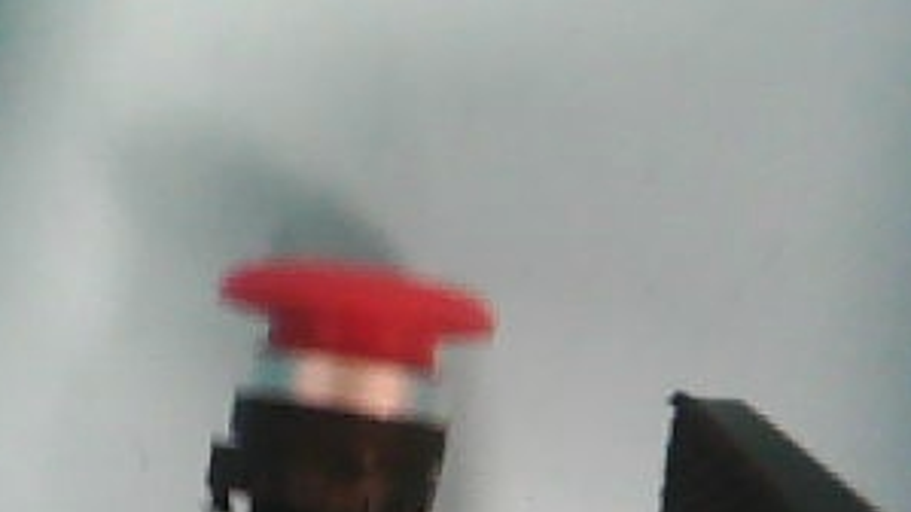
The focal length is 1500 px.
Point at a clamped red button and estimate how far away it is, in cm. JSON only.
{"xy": [342, 309], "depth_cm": 20.6}
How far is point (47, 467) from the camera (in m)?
0.236
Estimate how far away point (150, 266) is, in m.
0.241
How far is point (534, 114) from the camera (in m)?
0.249
